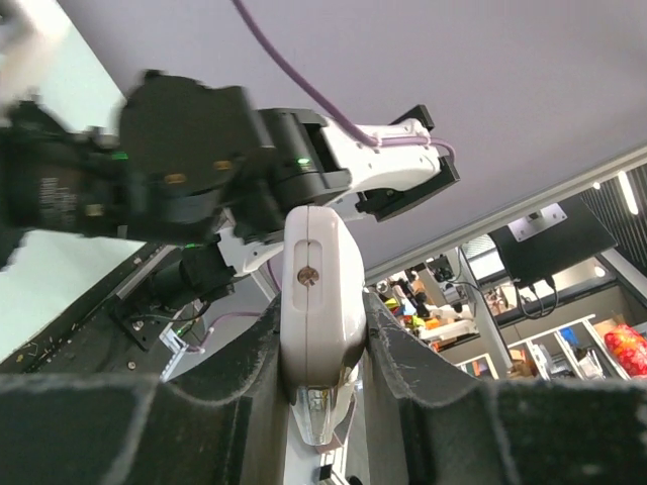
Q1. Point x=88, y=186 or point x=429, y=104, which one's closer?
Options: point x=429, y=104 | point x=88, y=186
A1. point x=88, y=186

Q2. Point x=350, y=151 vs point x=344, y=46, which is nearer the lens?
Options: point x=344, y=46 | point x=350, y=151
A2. point x=350, y=151

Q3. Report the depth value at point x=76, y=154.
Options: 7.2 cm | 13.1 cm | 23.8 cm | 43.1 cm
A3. 23.8 cm

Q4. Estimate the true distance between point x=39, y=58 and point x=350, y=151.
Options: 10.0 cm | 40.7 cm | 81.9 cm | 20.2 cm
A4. 20.2 cm

